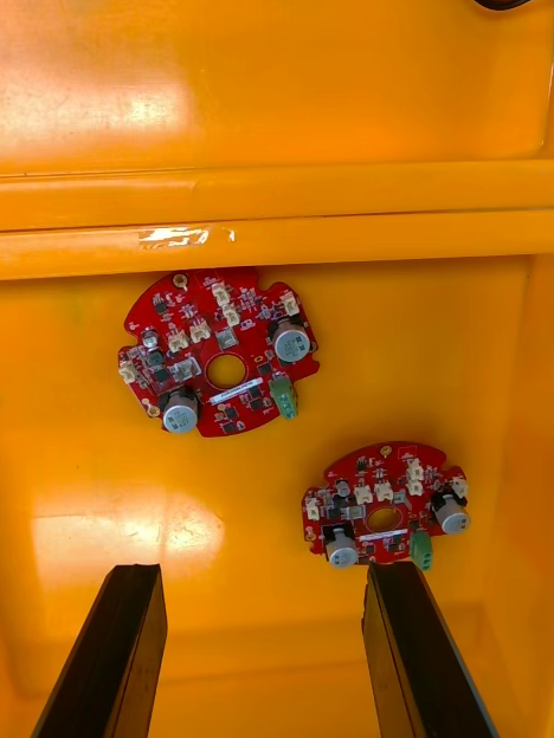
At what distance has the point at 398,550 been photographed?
276mm

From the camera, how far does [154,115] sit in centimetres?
19.4

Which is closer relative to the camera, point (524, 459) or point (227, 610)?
point (524, 459)

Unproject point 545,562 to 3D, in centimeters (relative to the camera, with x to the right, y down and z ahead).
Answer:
(13.8, 10.0, 24.2)

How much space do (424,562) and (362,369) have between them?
0.401ft

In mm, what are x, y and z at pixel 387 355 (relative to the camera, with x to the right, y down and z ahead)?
(57, -7, 240)

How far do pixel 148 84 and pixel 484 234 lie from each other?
0.487 ft

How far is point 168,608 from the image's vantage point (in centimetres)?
28.3

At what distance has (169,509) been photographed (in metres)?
0.26

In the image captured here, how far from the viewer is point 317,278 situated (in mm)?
223

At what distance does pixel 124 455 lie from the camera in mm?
245

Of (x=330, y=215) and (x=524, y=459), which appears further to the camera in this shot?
(x=524, y=459)

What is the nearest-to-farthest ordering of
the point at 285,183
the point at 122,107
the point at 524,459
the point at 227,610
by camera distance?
1. the point at 285,183
2. the point at 122,107
3. the point at 524,459
4. the point at 227,610

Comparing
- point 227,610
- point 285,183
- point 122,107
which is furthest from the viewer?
point 227,610

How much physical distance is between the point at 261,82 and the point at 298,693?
349 millimetres

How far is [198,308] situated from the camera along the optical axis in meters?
0.21

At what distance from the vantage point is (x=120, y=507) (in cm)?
25.5

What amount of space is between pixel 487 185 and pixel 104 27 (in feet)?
0.53

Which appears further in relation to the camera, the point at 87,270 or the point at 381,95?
the point at 381,95

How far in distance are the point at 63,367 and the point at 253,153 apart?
136 millimetres

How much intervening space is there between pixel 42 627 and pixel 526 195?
1.102 ft

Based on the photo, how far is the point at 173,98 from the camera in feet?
0.63

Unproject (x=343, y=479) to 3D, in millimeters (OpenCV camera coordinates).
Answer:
(36, 59, 251)
